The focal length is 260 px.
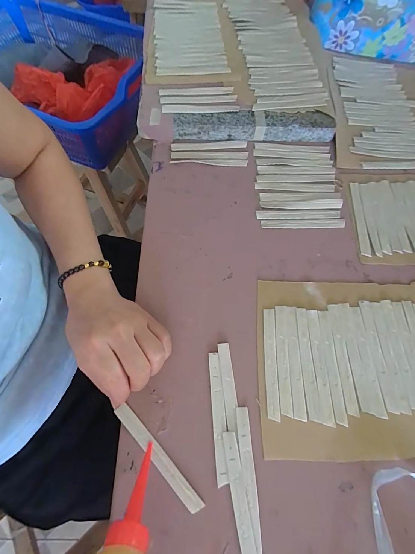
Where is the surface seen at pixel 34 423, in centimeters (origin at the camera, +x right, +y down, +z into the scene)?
(-19.7, 16.6, 29.5)

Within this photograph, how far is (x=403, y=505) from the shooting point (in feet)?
0.786

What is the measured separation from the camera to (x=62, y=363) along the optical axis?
0.304 metres

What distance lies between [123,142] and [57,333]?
0.490 m

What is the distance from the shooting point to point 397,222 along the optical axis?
357mm

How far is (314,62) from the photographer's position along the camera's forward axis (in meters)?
0.445

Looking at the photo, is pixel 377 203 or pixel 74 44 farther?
pixel 74 44

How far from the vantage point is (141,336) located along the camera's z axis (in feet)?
0.812

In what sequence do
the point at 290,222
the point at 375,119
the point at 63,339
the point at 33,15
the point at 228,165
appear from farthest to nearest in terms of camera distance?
1. the point at 33,15
2. the point at 375,119
3. the point at 228,165
4. the point at 290,222
5. the point at 63,339

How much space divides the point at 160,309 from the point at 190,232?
0.111 m

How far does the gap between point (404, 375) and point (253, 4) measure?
67.8cm

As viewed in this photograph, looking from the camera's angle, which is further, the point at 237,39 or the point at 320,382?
the point at 237,39

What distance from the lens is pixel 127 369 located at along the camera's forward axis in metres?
0.227

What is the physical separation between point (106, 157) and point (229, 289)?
0.508 meters

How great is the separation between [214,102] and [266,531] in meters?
0.522

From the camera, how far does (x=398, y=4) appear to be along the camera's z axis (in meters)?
0.430

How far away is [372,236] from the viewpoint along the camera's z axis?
0.344m

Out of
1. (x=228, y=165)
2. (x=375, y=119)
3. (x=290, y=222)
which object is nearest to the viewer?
(x=290, y=222)

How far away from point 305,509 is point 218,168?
0.409 metres

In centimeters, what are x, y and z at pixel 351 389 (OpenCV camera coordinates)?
(15.1, 11.8, 27.3)

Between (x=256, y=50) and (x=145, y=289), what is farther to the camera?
(x=256, y=50)

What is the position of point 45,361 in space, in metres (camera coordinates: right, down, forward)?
(-0.180, 0.094, 0.289)

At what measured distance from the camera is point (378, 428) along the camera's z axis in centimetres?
26.1
